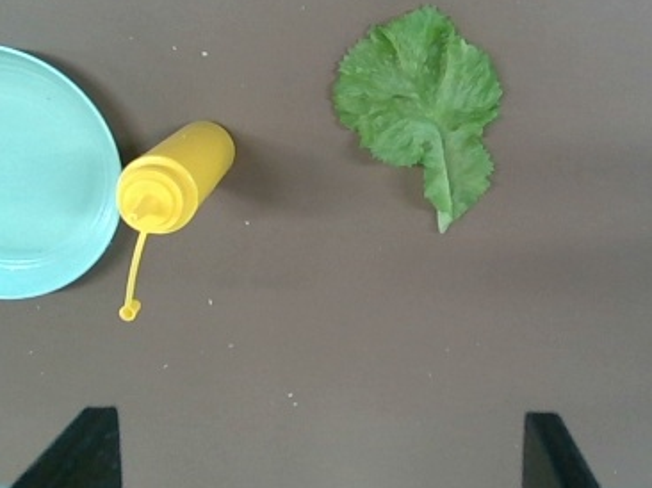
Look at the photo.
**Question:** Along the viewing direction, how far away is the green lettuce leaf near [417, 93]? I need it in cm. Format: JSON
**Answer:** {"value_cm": 51.9}

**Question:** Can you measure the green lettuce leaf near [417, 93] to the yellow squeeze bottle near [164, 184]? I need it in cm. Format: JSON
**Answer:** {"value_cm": 21.2}

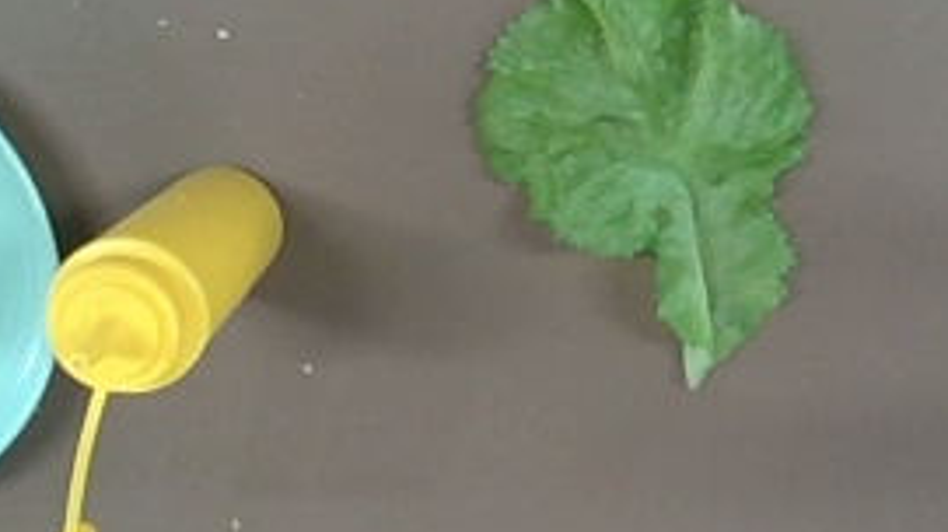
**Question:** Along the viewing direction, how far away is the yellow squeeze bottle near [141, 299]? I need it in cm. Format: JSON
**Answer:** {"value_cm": 38.3}

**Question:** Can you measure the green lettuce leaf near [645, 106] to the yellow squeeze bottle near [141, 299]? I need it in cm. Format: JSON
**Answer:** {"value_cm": 21.3}

